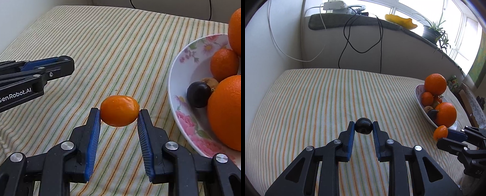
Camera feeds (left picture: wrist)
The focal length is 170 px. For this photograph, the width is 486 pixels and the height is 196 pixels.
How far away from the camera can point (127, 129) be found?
17.9cm

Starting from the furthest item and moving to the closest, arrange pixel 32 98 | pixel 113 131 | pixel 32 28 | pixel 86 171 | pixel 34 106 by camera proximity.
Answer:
pixel 32 28 > pixel 34 106 > pixel 113 131 > pixel 32 98 > pixel 86 171

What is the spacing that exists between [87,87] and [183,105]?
12.6 cm

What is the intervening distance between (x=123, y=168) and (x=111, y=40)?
19.8 cm

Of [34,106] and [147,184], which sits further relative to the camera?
[34,106]

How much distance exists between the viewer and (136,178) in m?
0.146

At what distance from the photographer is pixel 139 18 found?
289mm

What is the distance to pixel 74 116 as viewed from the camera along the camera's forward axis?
197mm

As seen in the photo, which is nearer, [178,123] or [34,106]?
[178,123]

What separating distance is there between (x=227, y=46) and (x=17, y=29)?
18.08 inches

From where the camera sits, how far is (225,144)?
12.3 cm

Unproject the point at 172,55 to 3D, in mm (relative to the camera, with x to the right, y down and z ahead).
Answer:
(74, -58, 225)

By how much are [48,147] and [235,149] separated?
0.190 meters

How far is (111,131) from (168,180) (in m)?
0.112

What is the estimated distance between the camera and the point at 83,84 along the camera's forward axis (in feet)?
0.743

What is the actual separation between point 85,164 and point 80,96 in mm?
149

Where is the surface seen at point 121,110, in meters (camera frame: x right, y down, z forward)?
(0.001, 0.009, 0.113)

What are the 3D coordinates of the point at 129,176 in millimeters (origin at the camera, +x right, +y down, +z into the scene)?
(8, 75, 148)

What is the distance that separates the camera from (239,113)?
0.104 m

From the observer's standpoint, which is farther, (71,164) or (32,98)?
(32,98)

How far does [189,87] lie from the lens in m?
0.156

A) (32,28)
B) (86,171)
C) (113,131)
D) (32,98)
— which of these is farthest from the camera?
(32,28)

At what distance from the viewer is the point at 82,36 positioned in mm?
292
